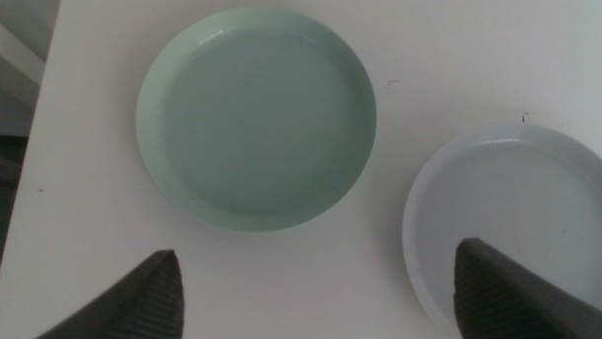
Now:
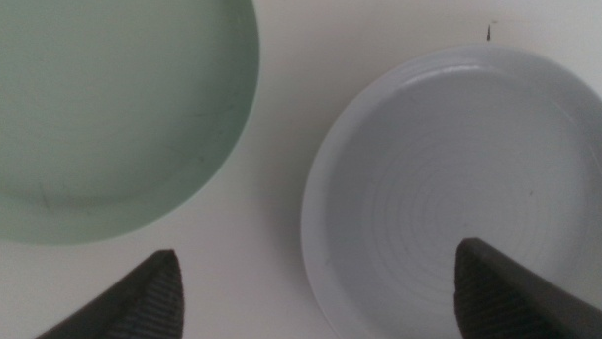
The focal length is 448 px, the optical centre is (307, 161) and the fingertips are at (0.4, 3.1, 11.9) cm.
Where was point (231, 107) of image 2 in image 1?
[354, 156]
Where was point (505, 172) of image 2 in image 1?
[544, 214]
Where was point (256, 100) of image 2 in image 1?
[373, 151]
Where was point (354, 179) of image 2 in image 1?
[436, 211]
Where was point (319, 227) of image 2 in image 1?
[413, 243]
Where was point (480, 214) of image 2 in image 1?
[528, 243]
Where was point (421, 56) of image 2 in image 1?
[478, 128]
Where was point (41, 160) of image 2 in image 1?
[233, 183]
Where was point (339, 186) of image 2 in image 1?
[425, 215]
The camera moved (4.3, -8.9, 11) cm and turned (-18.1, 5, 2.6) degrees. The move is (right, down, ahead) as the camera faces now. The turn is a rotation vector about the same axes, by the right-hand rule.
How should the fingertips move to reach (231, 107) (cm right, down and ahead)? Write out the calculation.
Same point in image 1: (354, 156)
Lens distortion: small
Corrected for the turn = (354, 156) rotated by (18.1, -5, -2.6) degrees = (312, 8)
Disparity in y = 8 − 107 = -99 px
Pixels from centre = 8 − 161 = -153 px
Depth = (focal length × move down − pixels from centre × move ahead) ÷ disparity = (448 × (-8.9) − (-153) × 11) ÷ (-99) = (-3987.2 − (-1683)) ÷ (-99) = -2304.2 ÷ (-99) = 23.3 cm
Right of the camera = (x − centre x) × depth ÷ focal length = (231 − 307) × 23.3 ÷ 448 = -4.0 cm
Down from the camera = (y − centre y) × depth ÷ focal length = (107 − 161) × 23.3 ÷ 448 = -2.8 cm
From the fingertips = (right, down, depth) − fingertips = (-4.0, -2.8, 23.3) − (0.4, 3.1, 11.9) = (-4.4, -5.9, 11.4) cm
Between the fingers? no
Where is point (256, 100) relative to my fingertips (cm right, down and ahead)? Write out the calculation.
Same point in image 1: (373, 151)
Lens distortion: small
Corrected for the turn = (373, 151) rotated by (18.1, -5, -2.6) degrees = (332, 2)
Disparity in y = 2 − 100 = -98 px
Pixels from centre = 2 − 161 = -159 px
Depth = (focal length × move down − pixels from centre × move ahead) ÷ disparity = (448 × (-8.9) − (-159) × 11) ÷ (-98) = (-3987.2 − (-1749)) ÷ (-98) = -2238.2 ÷ (-98) = 22.8 cm
Right of the camera = (x − centre x) × depth ÷ focal length = (256 − 307) × 22.8 ÷ 448 = -2.6 cm
Down from the camera = (y − centre y) × depth ÷ focal length = (100 − 161) × 22.8 ÷ 448 = -3.1 cm
From the fingertips = (right, down, depth) − fingertips = (-2.6, -3.1, 22.8) − (0.4, 3.1, 11.9) = (-3.0, -6.2, 10.9) cm
Between the fingers? no
